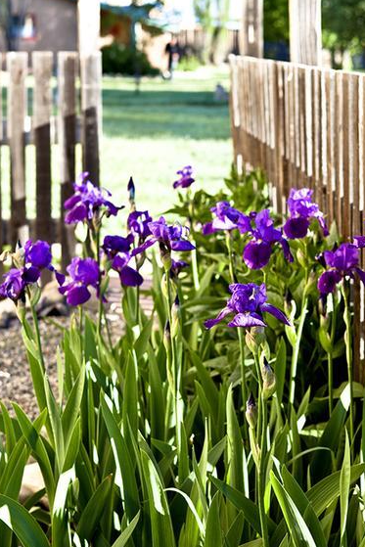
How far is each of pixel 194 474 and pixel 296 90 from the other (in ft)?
8.84

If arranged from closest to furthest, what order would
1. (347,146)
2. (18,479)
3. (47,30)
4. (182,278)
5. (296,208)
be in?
(18,479), (296,208), (347,146), (182,278), (47,30)

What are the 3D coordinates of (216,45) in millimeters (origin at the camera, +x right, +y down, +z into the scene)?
(1894, -12569, 55248)

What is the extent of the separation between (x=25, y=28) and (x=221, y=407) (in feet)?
148

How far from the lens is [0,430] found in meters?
2.84

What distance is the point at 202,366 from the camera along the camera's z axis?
2675mm

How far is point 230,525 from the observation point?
201cm

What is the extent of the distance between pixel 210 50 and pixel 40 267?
5400 centimetres

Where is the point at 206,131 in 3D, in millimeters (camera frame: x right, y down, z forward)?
(439, -2537, 17876)

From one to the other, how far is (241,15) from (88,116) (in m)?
1.67

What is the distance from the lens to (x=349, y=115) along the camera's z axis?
10.2 feet

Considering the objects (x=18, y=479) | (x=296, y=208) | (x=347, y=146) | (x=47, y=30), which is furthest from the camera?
(x=47, y=30)

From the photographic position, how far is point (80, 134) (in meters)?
6.50

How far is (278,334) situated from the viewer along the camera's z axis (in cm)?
320

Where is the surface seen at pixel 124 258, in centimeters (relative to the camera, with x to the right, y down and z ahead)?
(-15, -4, 268)

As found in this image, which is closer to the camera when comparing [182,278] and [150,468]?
[150,468]

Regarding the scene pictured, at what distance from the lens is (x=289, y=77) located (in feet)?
14.7

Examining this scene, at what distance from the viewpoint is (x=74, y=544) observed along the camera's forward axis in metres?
2.09

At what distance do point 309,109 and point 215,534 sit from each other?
8.33ft

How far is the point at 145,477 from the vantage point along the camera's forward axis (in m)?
1.89

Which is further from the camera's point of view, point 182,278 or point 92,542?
point 182,278

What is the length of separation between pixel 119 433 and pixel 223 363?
119 cm

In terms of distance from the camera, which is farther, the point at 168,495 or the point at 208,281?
the point at 208,281
